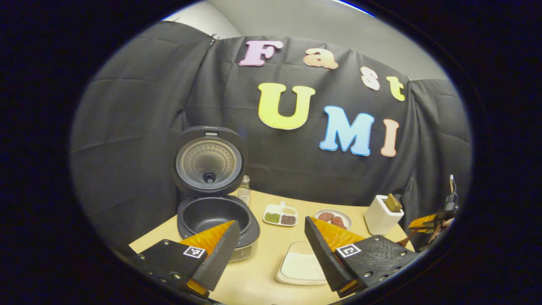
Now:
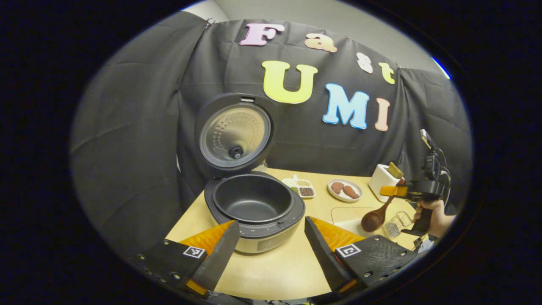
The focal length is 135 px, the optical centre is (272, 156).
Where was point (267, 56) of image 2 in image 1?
[265, 77]
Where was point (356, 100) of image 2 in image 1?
[358, 123]
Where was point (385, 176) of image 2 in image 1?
[381, 208]
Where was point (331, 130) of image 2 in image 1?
[329, 158]
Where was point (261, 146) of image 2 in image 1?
[235, 174]
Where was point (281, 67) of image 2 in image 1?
[277, 90]
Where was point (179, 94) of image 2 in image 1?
[183, 114]
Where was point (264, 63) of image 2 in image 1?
[260, 86]
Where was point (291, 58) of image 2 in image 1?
[289, 78]
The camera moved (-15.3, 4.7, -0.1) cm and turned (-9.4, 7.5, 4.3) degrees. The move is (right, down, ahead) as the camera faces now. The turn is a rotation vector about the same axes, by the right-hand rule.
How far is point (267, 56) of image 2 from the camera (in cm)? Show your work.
Same point in image 1: (265, 77)
Lens distortion: too large to triangulate
Depth by eye ~ 63.7 cm
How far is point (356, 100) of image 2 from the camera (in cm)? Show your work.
Same point in image 1: (358, 123)
Lens distortion: too large to triangulate
Depth by eye ~ 76.4 cm
